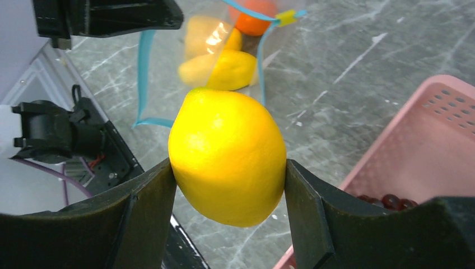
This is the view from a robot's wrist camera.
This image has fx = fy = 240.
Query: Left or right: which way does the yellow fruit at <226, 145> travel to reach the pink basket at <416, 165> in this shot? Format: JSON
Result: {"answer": "right"}
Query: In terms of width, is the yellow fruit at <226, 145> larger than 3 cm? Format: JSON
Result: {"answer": true}
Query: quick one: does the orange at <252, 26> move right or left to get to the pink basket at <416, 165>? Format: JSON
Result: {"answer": "right"}
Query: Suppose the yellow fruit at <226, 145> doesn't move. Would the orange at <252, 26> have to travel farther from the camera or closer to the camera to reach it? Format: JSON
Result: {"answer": "closer"}
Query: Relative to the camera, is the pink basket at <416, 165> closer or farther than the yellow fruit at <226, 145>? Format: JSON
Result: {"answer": "farther"}
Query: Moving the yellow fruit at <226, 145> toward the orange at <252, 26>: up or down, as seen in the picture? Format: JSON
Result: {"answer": "up"}
